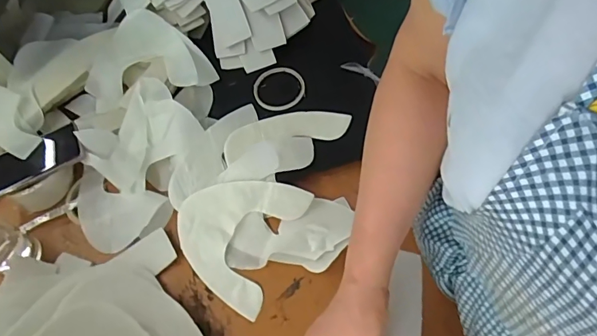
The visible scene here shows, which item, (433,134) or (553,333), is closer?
(553,333)

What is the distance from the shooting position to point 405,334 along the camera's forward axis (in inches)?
18.66

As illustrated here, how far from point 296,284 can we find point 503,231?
15.04 inches

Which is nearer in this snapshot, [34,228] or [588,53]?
[588,53]

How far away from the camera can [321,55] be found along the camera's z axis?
759 millimetres

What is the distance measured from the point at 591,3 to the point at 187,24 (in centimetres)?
69.1

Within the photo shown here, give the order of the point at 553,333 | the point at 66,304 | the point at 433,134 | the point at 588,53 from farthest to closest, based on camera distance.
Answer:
the point at 66,304, the point at 433,134, the point at 553,333, the point at 588,53

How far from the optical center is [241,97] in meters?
0.725

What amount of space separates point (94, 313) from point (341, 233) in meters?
0.312

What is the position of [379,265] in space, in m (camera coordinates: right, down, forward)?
(0.074, 0.088, 0.422)

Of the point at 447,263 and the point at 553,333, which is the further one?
the point at 447,263

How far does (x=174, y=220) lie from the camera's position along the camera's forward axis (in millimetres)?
663

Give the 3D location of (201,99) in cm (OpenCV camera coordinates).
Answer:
(-16.3, -11.6, 74.3)

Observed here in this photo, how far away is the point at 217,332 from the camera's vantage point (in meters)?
0.587

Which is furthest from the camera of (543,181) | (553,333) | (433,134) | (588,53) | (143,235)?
(143,235)

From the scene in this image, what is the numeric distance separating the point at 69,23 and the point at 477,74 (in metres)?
0.844

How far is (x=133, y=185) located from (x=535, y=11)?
610 millimetres

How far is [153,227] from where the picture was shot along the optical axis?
658mm

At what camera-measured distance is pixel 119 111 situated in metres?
0.729

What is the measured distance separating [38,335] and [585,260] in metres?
0.494

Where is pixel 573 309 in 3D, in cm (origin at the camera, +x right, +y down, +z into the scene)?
(14.1, 7.2, 23.9)

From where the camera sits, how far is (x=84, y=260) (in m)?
0.649

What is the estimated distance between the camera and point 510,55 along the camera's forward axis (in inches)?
8.74
